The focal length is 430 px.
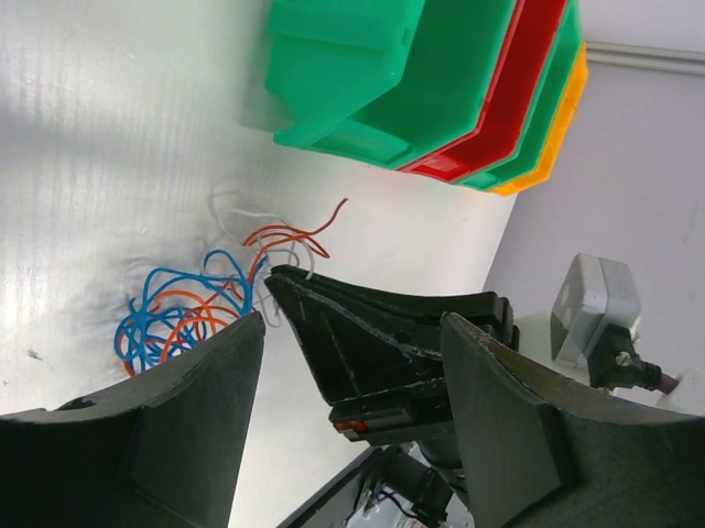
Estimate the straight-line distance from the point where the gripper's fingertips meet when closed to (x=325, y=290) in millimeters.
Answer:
79

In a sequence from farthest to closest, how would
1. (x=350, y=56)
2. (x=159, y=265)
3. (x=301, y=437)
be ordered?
(x=301, y=437)
(x=159, y=265)
(x=350, y=56)

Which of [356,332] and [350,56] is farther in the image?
[356,332]

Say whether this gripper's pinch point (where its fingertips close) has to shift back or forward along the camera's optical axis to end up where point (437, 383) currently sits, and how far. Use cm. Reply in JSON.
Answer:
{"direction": "forward", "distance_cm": 6.0}

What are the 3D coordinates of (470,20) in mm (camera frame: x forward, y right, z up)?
(261, 71, 153)

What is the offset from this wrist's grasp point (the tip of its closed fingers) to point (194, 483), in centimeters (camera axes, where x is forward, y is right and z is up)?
(-6.2, -3.1, -2.6)

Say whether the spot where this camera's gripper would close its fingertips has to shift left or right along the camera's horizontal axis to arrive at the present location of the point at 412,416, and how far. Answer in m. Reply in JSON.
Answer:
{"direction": "right", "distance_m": 0.030}

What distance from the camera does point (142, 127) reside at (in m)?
0.178

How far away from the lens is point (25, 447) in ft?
0.152

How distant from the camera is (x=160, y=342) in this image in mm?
223

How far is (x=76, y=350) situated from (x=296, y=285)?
0.104 meters

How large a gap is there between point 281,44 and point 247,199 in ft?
0.269

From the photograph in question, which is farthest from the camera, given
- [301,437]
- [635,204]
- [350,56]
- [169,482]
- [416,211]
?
[635,204]

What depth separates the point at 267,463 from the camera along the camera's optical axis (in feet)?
1.251

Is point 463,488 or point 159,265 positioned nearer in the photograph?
point 159,265

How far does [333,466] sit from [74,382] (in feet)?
1.300

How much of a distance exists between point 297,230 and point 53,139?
0.508 ft

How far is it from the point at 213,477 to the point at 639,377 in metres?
0.170

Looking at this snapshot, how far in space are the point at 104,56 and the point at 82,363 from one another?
0.430ft

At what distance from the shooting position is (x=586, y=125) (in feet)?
2.667

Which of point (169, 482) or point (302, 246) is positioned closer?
point (169, 482)

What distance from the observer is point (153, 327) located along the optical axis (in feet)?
0.719

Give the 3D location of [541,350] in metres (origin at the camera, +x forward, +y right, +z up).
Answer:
(0.210, 0.091, -0.039)

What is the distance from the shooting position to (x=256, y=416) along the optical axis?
1.107 feet

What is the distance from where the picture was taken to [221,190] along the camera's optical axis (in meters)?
0.226

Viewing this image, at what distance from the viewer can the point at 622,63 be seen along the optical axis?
76.8cm

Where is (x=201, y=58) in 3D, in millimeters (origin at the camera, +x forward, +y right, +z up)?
(188, -68, 93)
